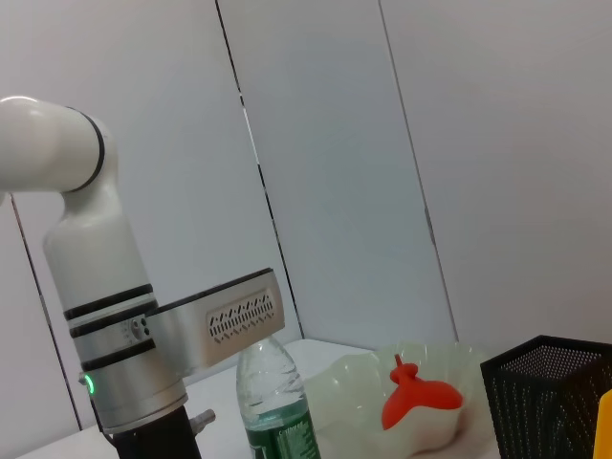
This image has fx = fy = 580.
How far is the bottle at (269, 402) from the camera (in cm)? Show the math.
Real size ~ 6.0 cm
Edge pixels: (240, 410), (305, 394)
Apparent size = sqrt((305 - 240)**2 + (410 - 394)**2) = 67 px
Distance from the camera = focal length * real size / apparent size = 580 * 6.0 / 67 = 51.9 cm
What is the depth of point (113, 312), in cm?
40.1
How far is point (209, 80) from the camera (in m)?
1.024
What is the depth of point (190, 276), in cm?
99.1
